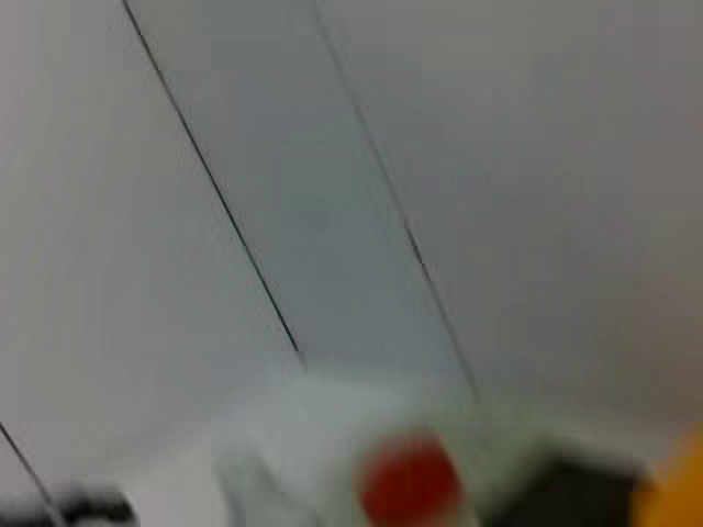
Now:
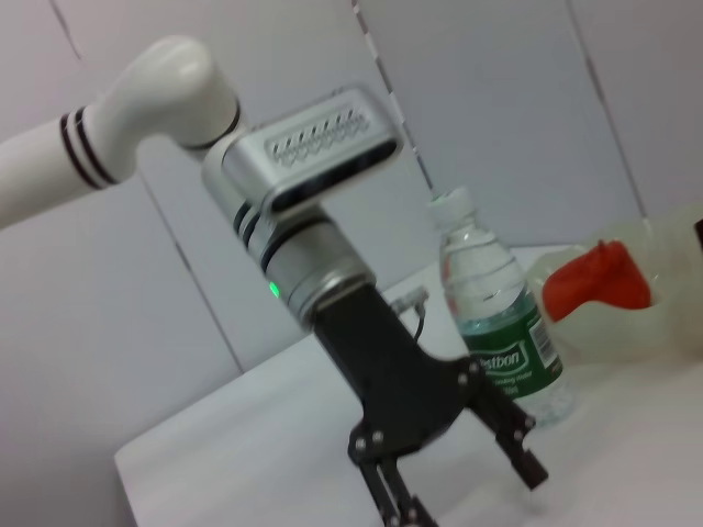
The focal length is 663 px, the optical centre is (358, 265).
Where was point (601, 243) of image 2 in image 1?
[412, 445]
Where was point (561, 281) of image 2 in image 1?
[375, 485]
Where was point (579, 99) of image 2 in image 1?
[398, 254]
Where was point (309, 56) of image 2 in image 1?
[127, 167]
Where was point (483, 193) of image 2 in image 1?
[318, 311]
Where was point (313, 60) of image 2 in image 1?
[132, 171]
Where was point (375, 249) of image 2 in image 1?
[209, 364]
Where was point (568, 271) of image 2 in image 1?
[382, 472]
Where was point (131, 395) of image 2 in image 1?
out of view
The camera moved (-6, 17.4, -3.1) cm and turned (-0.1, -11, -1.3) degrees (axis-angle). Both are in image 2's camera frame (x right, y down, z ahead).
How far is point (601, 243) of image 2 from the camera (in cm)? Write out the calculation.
Same point in image 1: (412, 445)
Lens distortion: small
Without the rotation = (412, 445) rotated by (0.1, 11, 1.3) degrees = (539, 453)
Parallax in y = 453 - 243 = 210 px
Pixels from centre = 453 - 265 = 188 px
Depth = (focal length * move down - pixels from centre * move ahead) / parallax = (663 * 17.4 - 188 * (-3.1)) / 210 = (11536.2 - (-582.8)) / 210 = 12119 / 210 = 57.7 cm
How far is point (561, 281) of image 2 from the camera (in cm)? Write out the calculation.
Same point in image 1: (375, 485)
Lens distortion: small
Without the rotation = (375, 485) rotated by (0.1, 11, 1.3) degrees = (499, 491)
Parallax in y = 491 - 281 = 210 px
Pixels from centre = 491 - 265 = 226 px
Depth = (focal length * move down - pixels from centre * move ahead) / parallax = (663 * 17.4 - 226 * (-3.1)) / 210 = (11536.2 - (-700.6)) / 210 = 12236.8 / 210 = 58.3 cm
